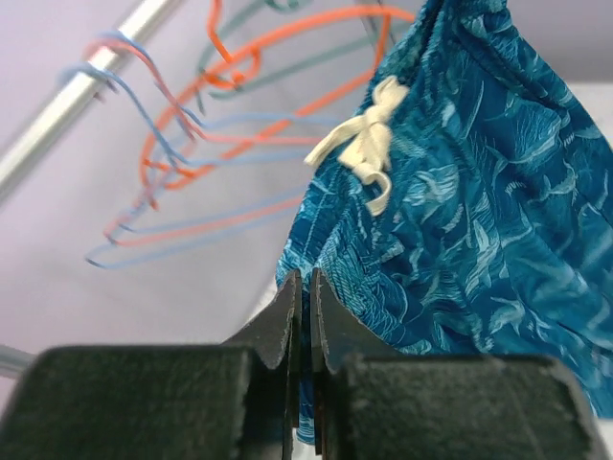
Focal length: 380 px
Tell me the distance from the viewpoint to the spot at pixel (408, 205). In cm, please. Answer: approximately 24.7 cm
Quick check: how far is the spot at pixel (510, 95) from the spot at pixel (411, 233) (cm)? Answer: approximately 16.2 cm
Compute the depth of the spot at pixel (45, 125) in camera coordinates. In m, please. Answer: approximately 0.261 m
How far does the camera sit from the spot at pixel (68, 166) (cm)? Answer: approximately 49.8 cm
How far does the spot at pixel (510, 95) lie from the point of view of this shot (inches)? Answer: approximately 12.1 in
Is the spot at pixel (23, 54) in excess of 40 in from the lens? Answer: no
